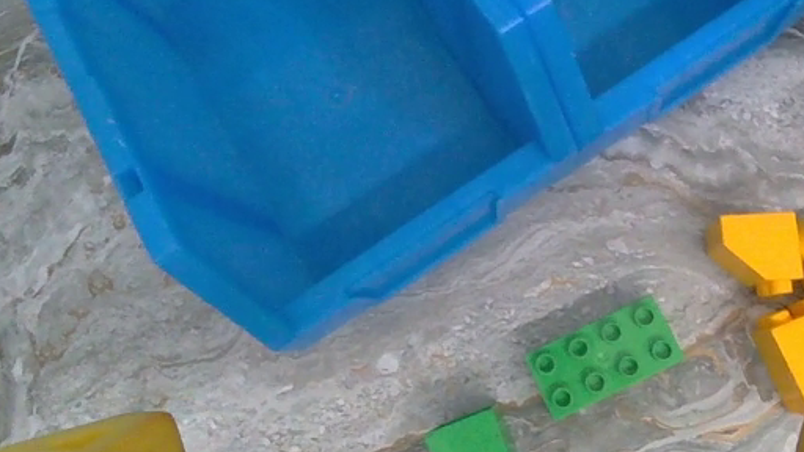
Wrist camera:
Input: In photo terms, if a rope tied to the dark green plastic lego brick at [628, 346] is pulled rightwards, does the dark green plastic lego brick at [628, 346] move toward the centre or away from the centre?
1. toward the centre 2. away from the centre
Output: 2. away from the centre
Input: Which side of the dark green plastic lego brick at [628, 346] do I put my fingers on to slide it closer to the gripper, left or right, in the camera view?
1. right 2. left
Output: 1. right
